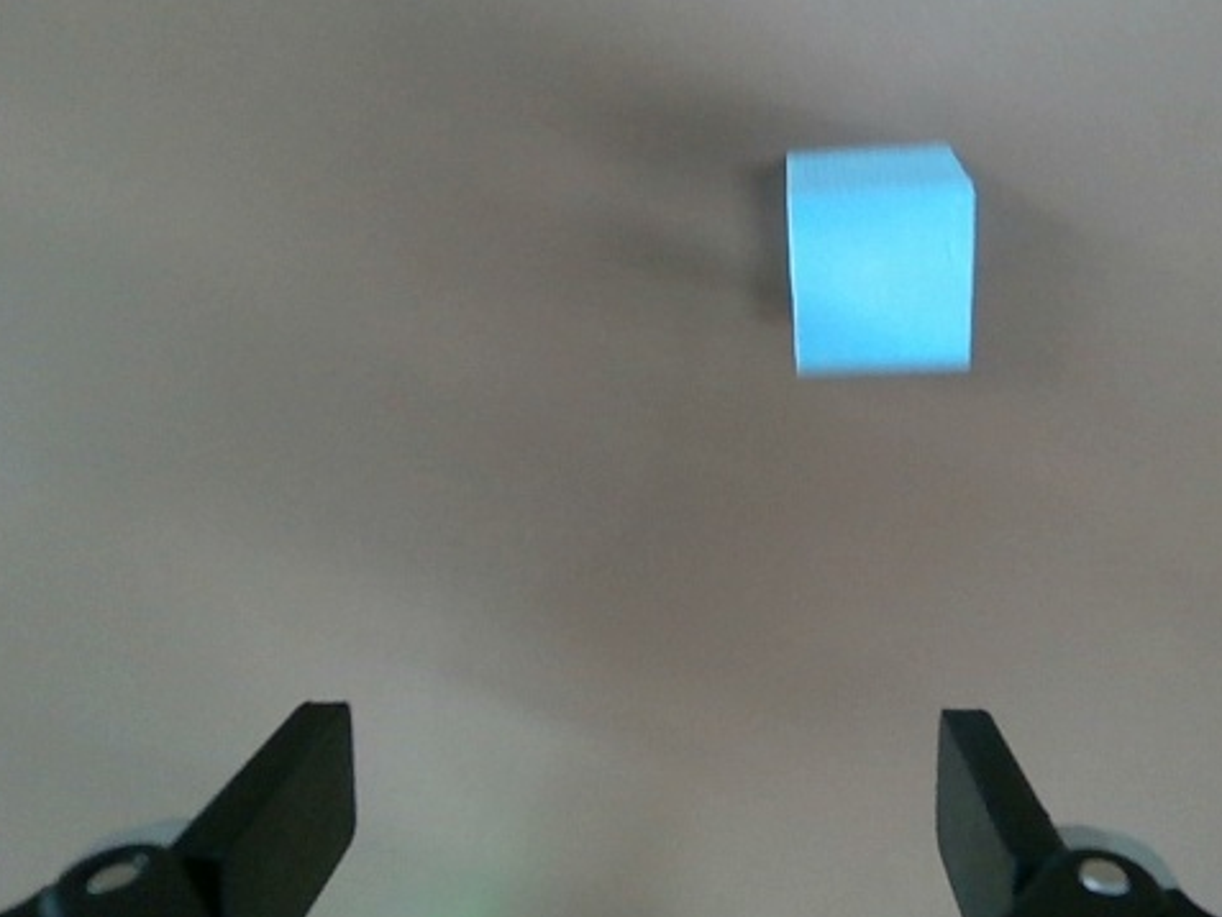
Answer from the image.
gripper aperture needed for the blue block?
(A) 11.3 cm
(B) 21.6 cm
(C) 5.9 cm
C
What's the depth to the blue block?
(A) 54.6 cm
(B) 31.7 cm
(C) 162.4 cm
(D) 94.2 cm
B
